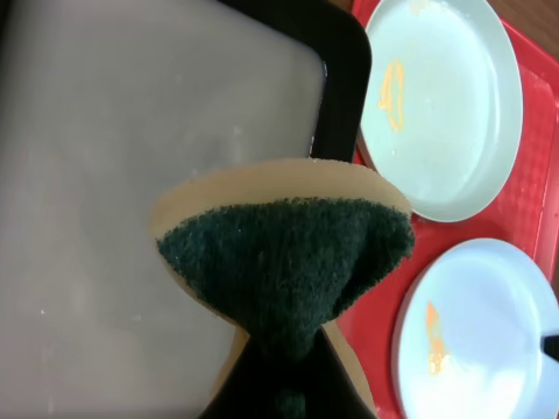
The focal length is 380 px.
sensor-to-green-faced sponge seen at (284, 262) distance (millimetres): 73
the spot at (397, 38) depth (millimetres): 283
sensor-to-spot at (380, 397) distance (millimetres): 290
